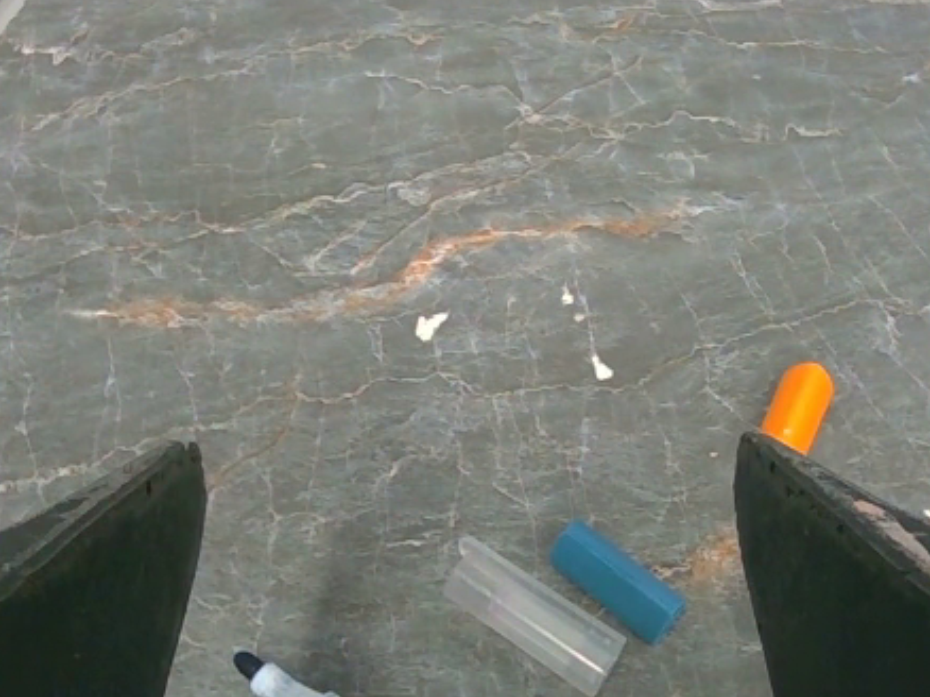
compared to the blue cap near (606,572), the orange cap near (805,387) is more to the right in this shot.
Considering only the image's vertical axis, the way the blue cap near (606,572) lies from the orange cap near (805,387) is down.
